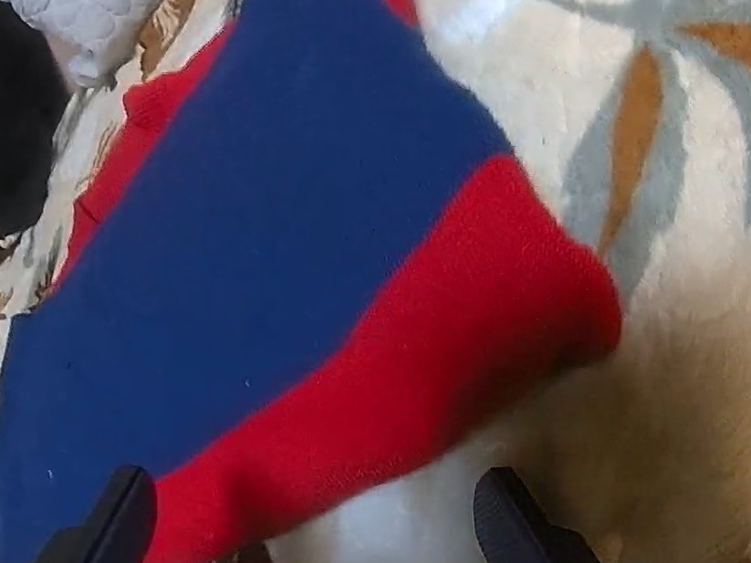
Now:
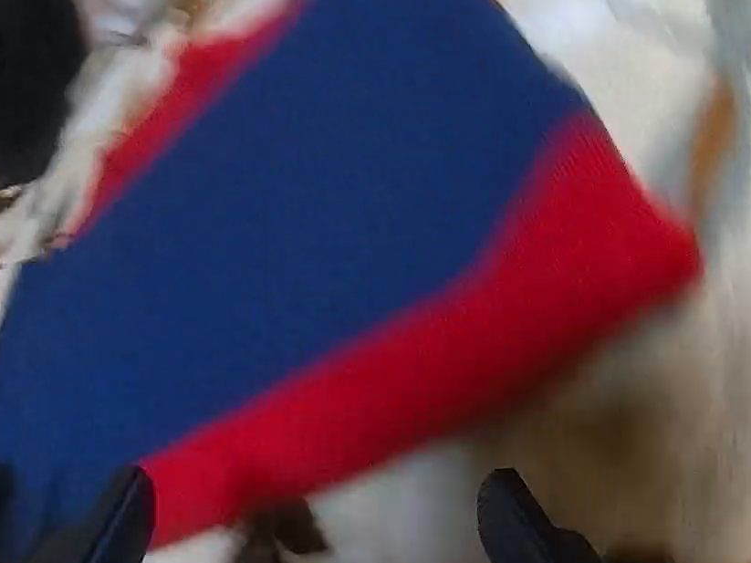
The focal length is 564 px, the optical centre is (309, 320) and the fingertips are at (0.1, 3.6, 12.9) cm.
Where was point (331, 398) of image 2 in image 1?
[297, 427]
